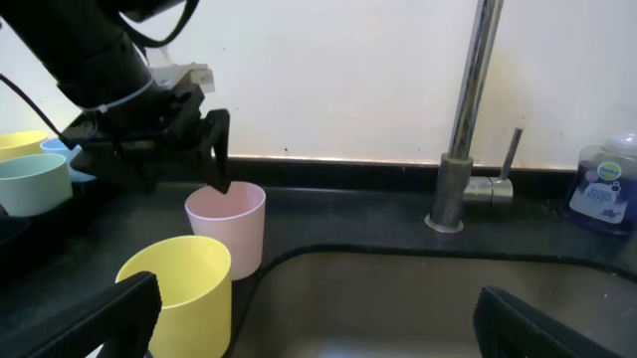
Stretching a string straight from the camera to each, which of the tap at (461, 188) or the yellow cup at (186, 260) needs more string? the tap
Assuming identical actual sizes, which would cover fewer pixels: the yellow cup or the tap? the tap
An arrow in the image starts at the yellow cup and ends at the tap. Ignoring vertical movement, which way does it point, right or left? right
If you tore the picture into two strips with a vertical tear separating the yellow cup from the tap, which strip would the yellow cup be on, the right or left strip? left
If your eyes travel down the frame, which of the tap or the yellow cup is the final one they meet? the yellow cup
